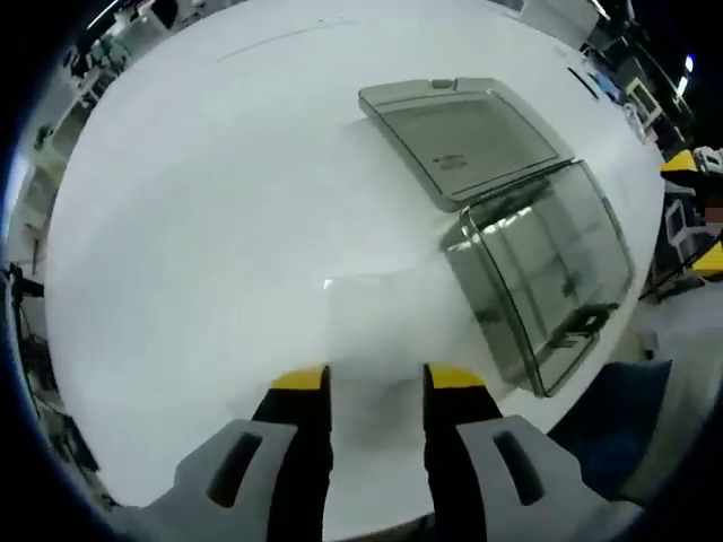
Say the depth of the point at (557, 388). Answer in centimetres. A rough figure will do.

Approx. 9cm.

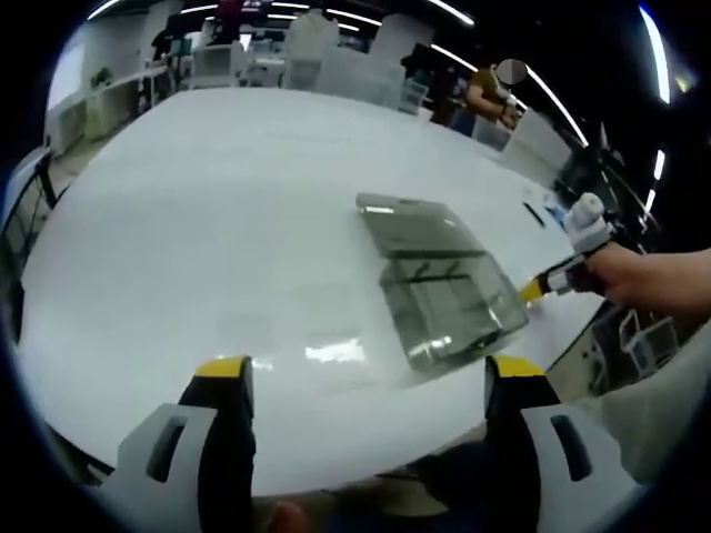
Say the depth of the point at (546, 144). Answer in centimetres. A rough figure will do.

Approx. 95cm.

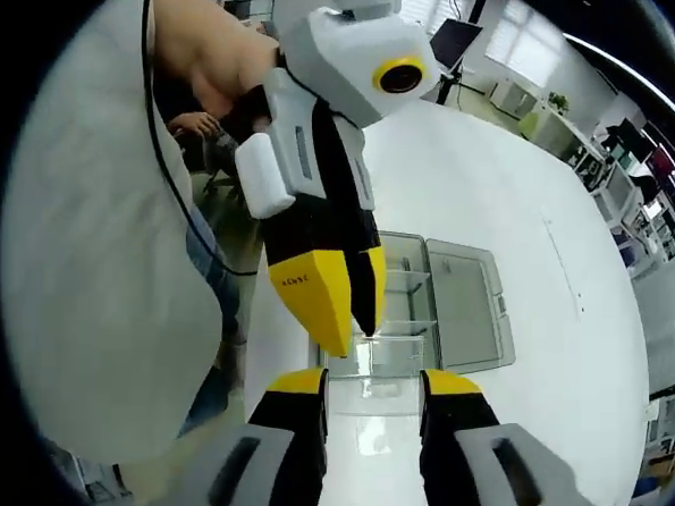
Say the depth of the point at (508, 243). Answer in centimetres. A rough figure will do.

Approx. 35cm.

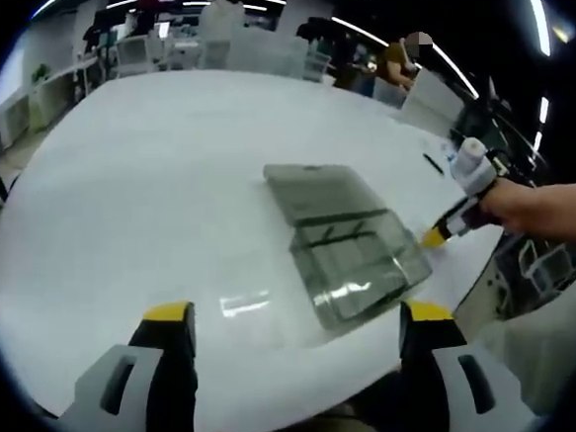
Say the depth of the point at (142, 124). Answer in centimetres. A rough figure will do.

Approx. 37cm.

